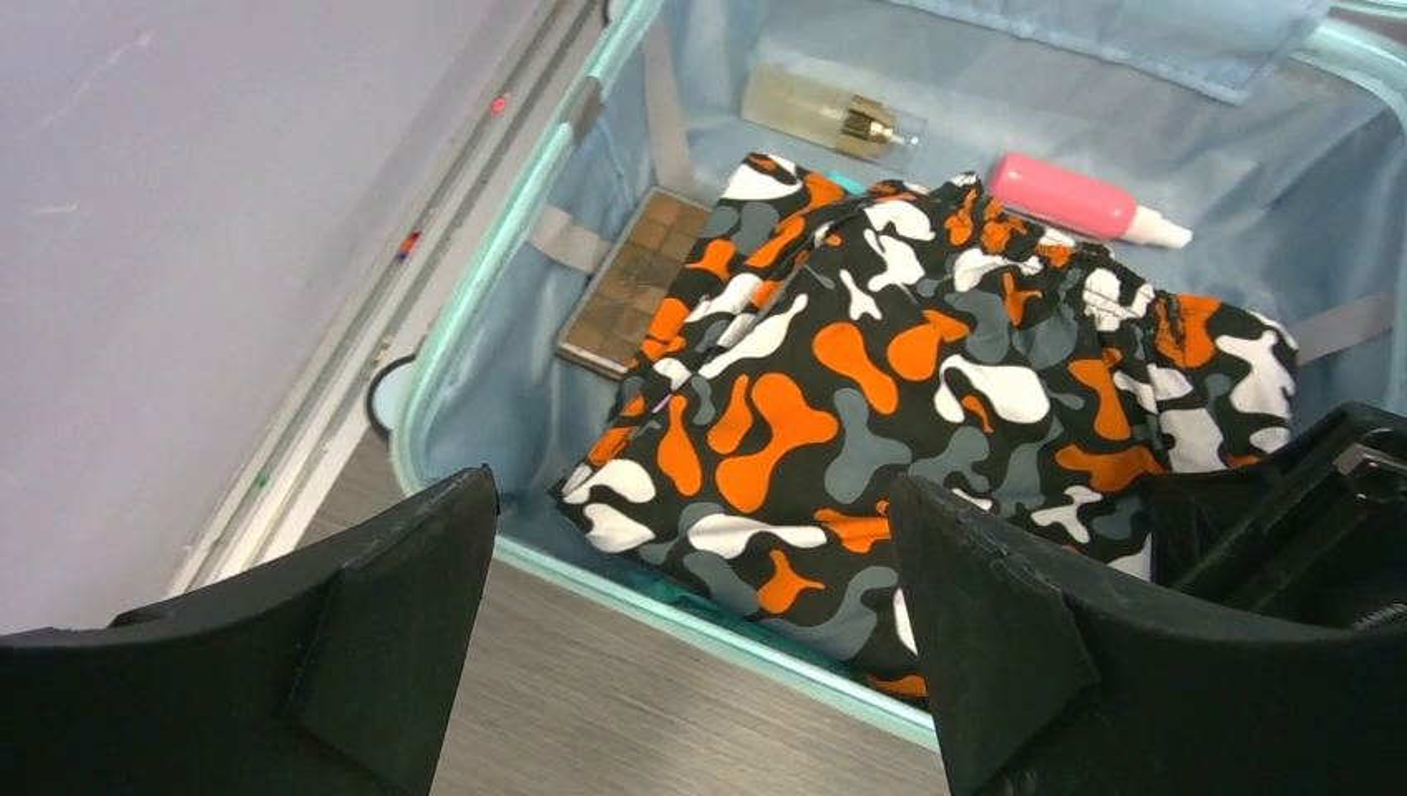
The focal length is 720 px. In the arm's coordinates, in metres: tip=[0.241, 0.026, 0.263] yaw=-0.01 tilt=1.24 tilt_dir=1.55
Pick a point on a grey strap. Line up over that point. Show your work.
Grey strap: at (1351, 324)
Where the gripper would land: (676, 587)
Error right in the picture ≈ 0.337 m
Error up in the picture ≈ 0.127 m
Picture right, in the arm's axes = (cos(yaw), sin(yaw)) = (cos(-0.01), sin(-0.01)) = (1.000, -0.010)
Picture up, in the arm's axes = (-sin(yaw), cos(yaw)) = (0.010, 1.000)
Move = error right * picture right + error up * picture up = 0.337 * (1.000, -0.010) + 0.127 * (0.010, 1.000) = (0.338, 0.124) m
Target = tip + move = (0.241, 0.026) + (0.338, 0.124) = (0.579, 0.150) m
Length of the move = sqrt(0.338^2 + 0.124^2) = 0.360 m
Lined up to begin with (within 0.02 m)? 0.360 >= 0.02, so no
